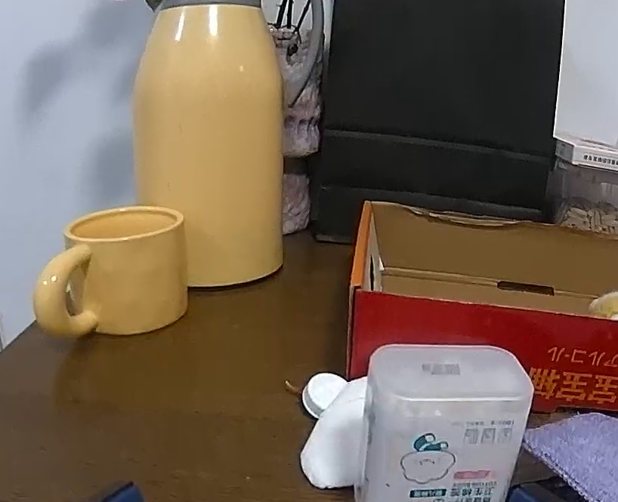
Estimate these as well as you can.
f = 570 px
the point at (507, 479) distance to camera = 192 mm.
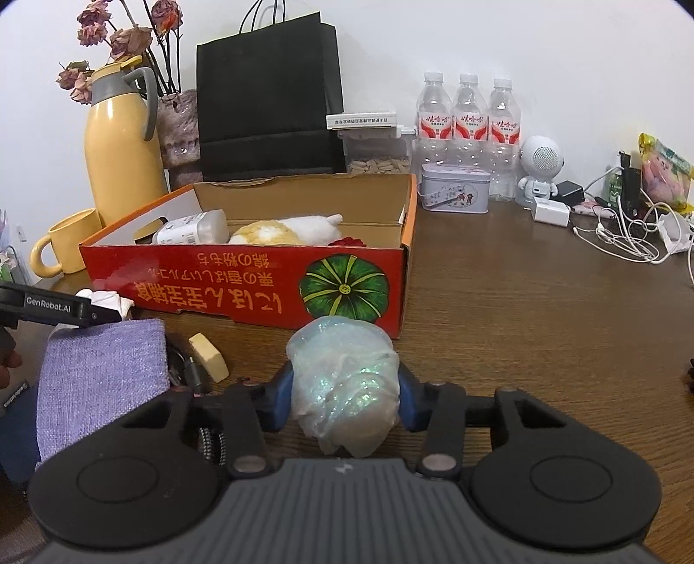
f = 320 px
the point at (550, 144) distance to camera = 428 mm.
